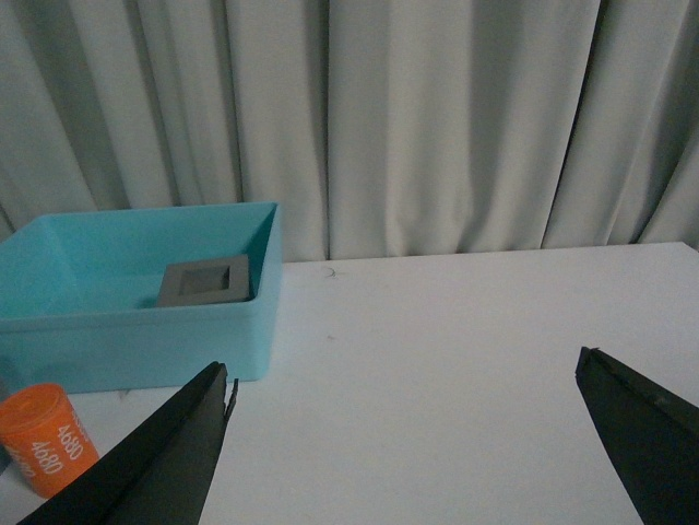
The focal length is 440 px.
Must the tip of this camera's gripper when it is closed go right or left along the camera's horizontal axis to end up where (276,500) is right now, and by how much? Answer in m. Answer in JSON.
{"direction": "left", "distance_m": 0.065}

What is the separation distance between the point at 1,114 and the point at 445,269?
594 millimetres

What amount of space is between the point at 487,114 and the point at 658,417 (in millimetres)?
547

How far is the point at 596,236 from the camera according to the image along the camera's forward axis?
659mm

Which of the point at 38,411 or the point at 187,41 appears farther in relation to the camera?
the point at 187,41

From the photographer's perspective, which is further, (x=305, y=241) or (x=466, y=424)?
(x=305, y=241)

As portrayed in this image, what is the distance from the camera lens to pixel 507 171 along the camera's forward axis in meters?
0.590

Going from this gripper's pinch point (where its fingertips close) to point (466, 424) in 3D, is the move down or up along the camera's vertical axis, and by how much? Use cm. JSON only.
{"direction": "down", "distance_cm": 12.1}

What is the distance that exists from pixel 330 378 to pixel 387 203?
0.261m

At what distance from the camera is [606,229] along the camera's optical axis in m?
0.650

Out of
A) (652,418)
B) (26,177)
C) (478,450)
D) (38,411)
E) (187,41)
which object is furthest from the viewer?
(26,177)

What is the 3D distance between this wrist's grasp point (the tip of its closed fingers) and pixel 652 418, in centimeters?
5.2

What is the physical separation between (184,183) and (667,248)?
716mm

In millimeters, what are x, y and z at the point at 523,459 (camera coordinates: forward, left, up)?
(365, -147, -162)

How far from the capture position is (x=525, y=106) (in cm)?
54.1

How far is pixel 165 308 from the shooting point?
0.387 metres

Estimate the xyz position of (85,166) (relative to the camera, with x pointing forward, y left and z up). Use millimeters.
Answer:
(575, 353, 135)

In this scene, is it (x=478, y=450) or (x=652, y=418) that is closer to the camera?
(x=652, y=418)

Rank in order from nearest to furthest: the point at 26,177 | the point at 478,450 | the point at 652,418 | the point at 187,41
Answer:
1. the point at 652,418
2. the point at 478,450
3. the point at 187,41
4. the point at 26,177

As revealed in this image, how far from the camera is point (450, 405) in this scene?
416 millimetres

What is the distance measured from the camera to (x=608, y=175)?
1.960ft

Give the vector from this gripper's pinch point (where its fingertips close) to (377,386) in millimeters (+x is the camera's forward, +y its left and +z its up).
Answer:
(338, -20, -97)

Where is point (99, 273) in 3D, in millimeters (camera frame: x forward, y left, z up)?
(621, 360, -9)

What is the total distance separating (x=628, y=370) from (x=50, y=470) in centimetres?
39.4

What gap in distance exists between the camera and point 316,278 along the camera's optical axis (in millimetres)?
611

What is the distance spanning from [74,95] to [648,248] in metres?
0.827

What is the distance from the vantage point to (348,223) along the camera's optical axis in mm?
619
